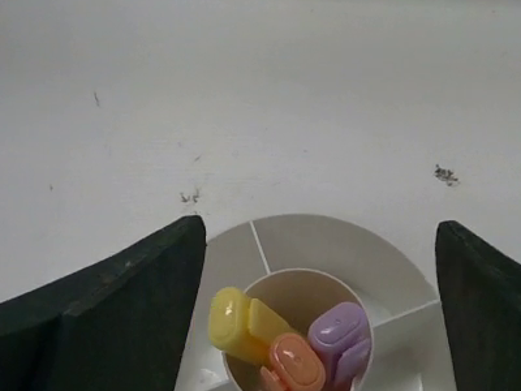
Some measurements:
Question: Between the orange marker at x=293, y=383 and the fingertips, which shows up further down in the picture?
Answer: the orange marker at x=293, y=383

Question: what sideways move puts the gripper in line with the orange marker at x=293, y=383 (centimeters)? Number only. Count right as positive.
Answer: -1.0

